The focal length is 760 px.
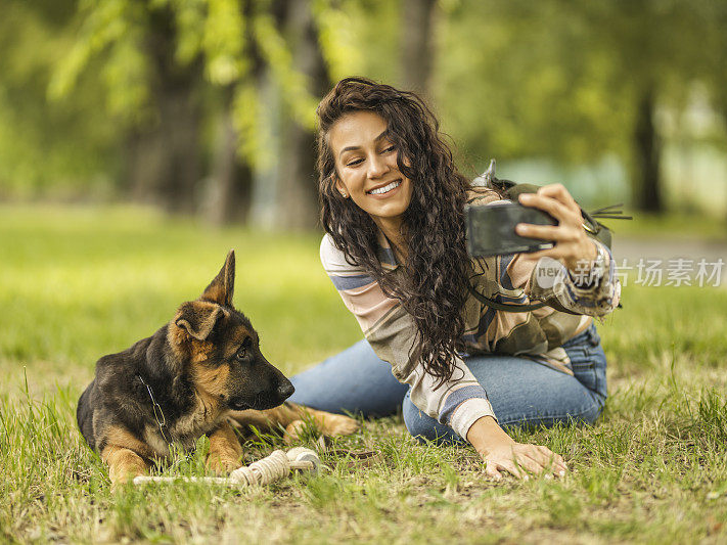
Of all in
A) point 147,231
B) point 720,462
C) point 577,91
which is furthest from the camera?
point 577,91

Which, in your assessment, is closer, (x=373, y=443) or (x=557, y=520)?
(x=557, y=520)

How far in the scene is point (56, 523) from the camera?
2.83m

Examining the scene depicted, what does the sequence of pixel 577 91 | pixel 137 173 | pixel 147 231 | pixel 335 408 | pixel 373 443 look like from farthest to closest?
pixel 137 173, pixel 577 91, pixel 147 231, pixel 335 408, pixel 373 443

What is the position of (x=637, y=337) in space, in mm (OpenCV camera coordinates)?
(2035, 486, 5687)

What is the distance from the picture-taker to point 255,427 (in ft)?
12.7

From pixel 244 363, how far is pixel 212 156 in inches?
1473

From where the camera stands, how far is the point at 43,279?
9.24 meters

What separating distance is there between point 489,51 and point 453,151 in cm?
2087

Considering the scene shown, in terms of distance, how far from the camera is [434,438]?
3.76m

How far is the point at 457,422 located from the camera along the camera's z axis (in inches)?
131

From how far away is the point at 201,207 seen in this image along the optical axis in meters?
32.2

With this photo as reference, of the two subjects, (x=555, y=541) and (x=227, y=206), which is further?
(x=227, y=206)

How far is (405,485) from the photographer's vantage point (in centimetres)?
304

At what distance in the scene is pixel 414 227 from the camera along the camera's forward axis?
3.41m

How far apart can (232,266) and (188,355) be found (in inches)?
19.5

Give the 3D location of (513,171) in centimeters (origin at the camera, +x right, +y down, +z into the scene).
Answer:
(804, -542, 4089)

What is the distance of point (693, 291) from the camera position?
320 inches

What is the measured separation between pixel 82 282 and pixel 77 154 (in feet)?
75.4

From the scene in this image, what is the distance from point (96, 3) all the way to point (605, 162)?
108 ft

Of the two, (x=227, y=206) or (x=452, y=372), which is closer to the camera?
(x=452, y=372)

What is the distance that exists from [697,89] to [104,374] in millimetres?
23467

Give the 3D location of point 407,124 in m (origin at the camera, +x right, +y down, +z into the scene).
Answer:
(0.19, -0.64, 3.29)
